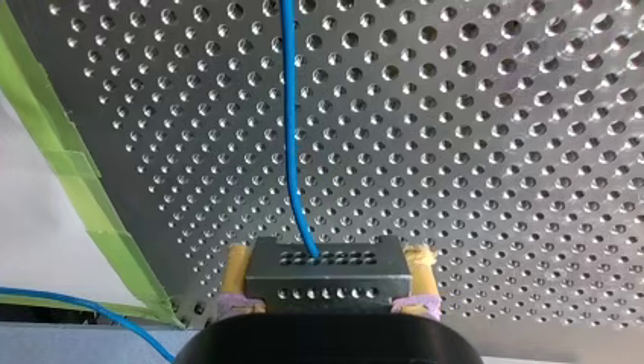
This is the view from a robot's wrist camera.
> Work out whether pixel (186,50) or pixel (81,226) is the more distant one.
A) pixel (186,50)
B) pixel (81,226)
B) pixel (81,226)
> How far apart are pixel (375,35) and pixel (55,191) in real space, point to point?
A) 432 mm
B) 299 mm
B) 299 mm
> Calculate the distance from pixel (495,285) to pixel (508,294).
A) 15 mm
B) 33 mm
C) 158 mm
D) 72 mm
A) 15 mm
